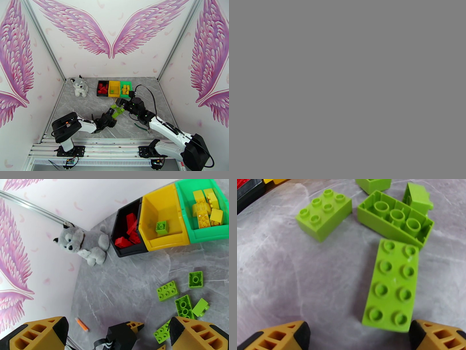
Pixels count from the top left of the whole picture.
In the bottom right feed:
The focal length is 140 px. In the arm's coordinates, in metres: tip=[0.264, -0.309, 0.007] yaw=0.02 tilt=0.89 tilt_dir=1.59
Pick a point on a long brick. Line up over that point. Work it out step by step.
Long brick: pixel (392, 284)
Spot straight below the gripper: (363, 327)
Offset right in the picture ≈ 0.018 m
Offset up in the picture ≈ 0.030 m
Picture right, in the arm's axes = (cos(yaw), sin(yaw)) = (cos(0.02), sin(0.02)) = (1.000, 0.020)
Picture up, in the arm's axes = (-sin(yaw), cos(yaw)) = (-0.020, 1.000)
Move = offset right × picture right + offset up × picture up = 0.018 × (1.000, 0.020) + 0.030 × (-0.020, 1.000) = (0.017, 0.030) m
Goal = tip + move = (0.264, -0.309) + (0.017, 0.030) = (0.281, -0.279) m
Length of the move = √(0.017² + 0.030²) = 0.034 m
Already lined up (within 0.02 m)? 0.034 ≥ 0.02, so no
